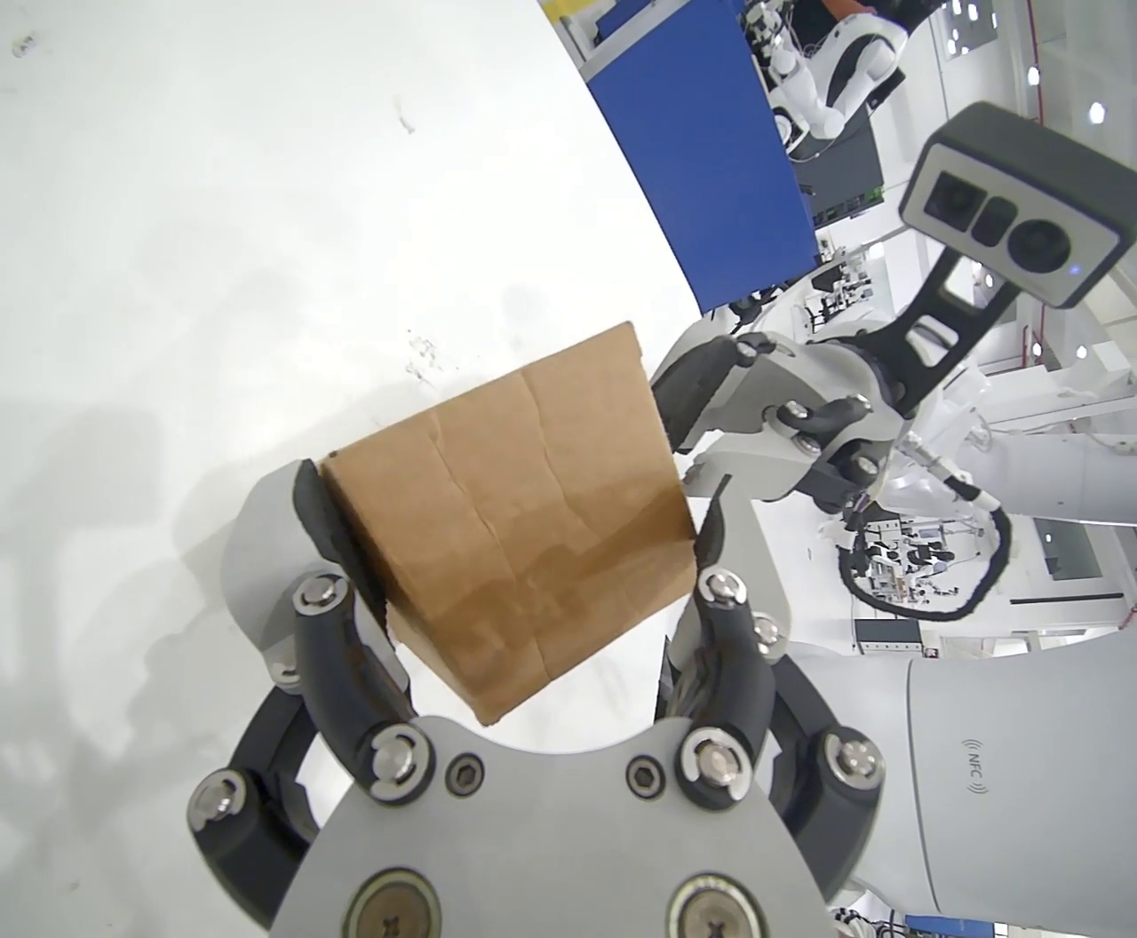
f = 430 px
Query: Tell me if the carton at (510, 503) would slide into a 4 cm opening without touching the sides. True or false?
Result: False
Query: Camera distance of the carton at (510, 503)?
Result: 105 mm
